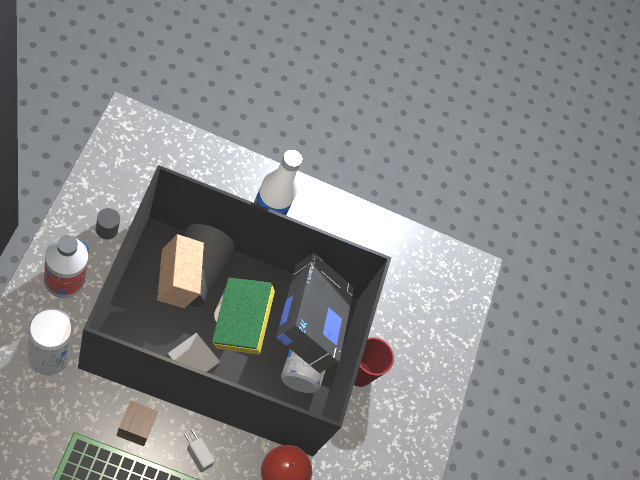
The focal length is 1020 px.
(1) how far behind the sponge near column 243, row 316, depth-wise, is the surface at column 143, row 65? (Unit: cm) Format: JSON
Solution: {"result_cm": 121}
(2) Which has the larger distance to the camera, the charger near column 199, row 452 or the surface at column 345, row 168? Format: JSON
Solution: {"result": "surface at column 345, row 168"}
(3) Which is the far one, the surface at column 387, row 39 or the cube near column 137, row 423? Format: JSON
Solution: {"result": "surface at column 387, row 39"}
(4) The box near column 180, row 271 — depth? (Unit: cm) Format: JSON
Solution: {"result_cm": 157}
